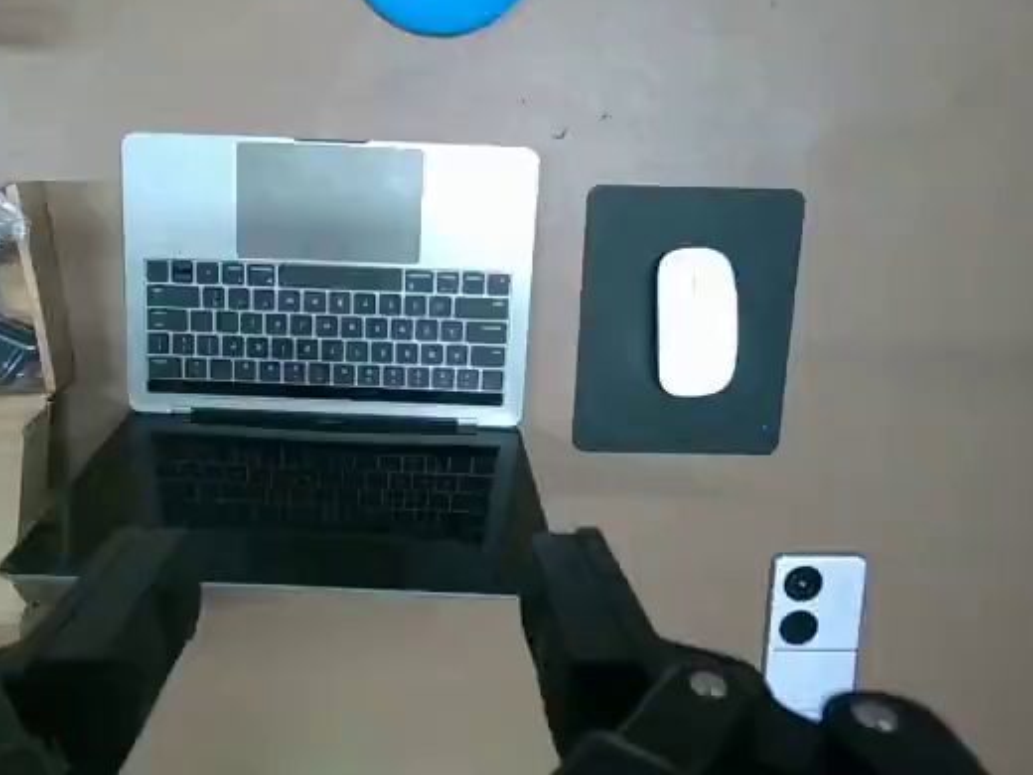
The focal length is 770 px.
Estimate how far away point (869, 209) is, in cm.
57.0
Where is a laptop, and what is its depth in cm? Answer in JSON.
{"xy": [328, 293], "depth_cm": 57.8}
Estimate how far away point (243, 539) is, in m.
0.44
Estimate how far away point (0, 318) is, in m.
0.57
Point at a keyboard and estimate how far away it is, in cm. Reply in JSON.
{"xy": [354, 332], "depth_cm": 58.4}
